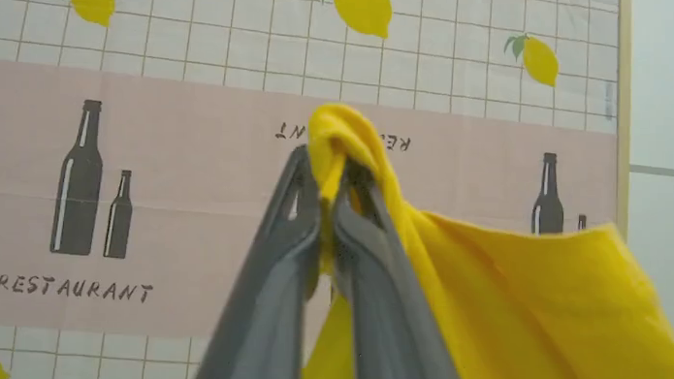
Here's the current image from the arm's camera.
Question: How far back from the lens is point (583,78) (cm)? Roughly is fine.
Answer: 67 centimeters

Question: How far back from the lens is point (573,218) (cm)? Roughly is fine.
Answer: 66 centimeters

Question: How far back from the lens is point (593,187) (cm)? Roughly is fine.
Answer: 67 centimeters

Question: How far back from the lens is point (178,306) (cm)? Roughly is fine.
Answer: 57 centimeters

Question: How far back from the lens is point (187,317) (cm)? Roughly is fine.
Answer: 57 centimeters

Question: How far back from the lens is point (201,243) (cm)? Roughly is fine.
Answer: 58 centimeters

